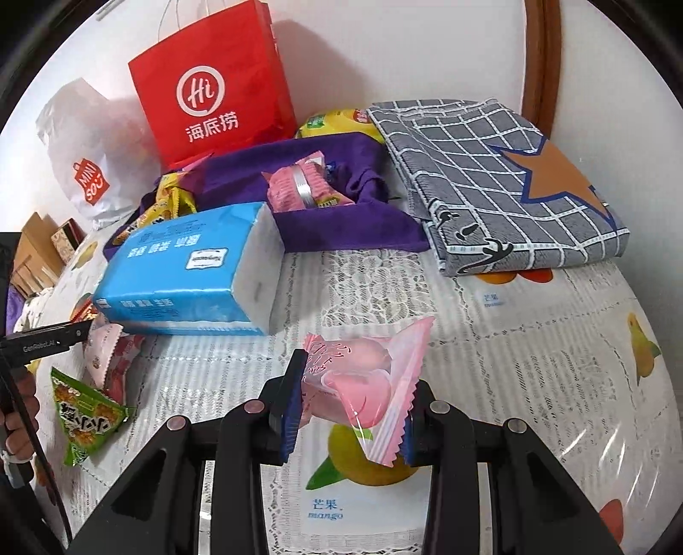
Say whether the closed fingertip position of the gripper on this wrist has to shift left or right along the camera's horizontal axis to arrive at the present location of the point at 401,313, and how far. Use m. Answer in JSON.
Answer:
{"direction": "right", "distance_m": 0.035}

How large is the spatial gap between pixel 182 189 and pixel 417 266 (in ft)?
0.867

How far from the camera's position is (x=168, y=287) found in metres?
0.131

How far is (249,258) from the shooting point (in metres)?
0.147

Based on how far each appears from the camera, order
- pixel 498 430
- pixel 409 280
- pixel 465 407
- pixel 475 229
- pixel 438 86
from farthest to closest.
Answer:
pixel 438 86, pixel 409 280, pixel 475 229, pixel 465 407, pixel 498 430

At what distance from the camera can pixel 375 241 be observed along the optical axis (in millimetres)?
207

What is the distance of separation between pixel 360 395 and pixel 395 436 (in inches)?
0.72

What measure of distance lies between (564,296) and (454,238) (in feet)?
0.371

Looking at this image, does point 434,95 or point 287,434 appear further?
point 434,95

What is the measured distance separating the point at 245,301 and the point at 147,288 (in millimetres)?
71

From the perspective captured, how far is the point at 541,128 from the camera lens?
1.102 feet

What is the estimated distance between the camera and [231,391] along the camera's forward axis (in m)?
0.145

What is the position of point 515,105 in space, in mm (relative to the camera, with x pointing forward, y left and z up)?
(347, -339, 371)

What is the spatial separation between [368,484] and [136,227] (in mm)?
303

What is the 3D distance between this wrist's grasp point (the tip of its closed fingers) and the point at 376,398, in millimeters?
48

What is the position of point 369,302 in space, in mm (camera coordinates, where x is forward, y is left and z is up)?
(178, -15, -8)

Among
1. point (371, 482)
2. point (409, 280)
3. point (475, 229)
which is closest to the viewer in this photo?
point (371, 482)

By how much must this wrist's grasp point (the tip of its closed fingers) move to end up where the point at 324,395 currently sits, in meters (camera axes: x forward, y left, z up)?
(-0.034, 0.010, -0.004)

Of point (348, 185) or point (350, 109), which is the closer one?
point (348, 185)

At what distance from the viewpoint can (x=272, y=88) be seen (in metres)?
0.263

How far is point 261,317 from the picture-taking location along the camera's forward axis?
0.525 feet

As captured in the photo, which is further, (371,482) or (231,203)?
(231,203)

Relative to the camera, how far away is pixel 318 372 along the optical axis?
0.097 metres

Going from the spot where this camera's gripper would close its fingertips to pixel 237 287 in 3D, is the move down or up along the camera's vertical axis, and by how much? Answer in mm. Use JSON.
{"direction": "up", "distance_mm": 38}

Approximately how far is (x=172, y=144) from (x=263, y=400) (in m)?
0.442

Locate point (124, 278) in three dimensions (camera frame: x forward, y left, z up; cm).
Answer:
(14.1, 16.2, 0.9)

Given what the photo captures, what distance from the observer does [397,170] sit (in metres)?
0.289
